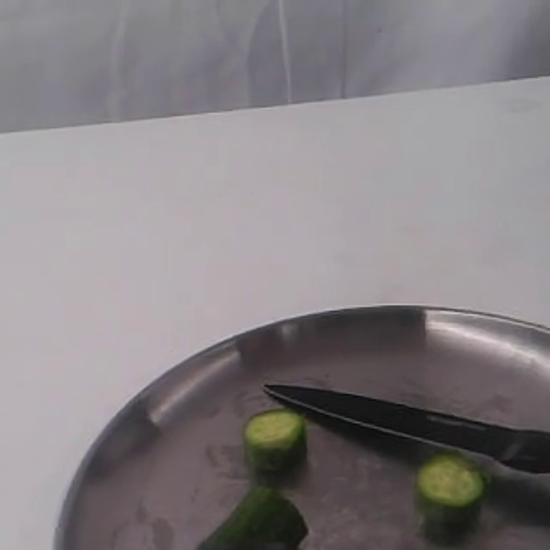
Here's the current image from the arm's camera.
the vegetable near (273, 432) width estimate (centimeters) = 2.6
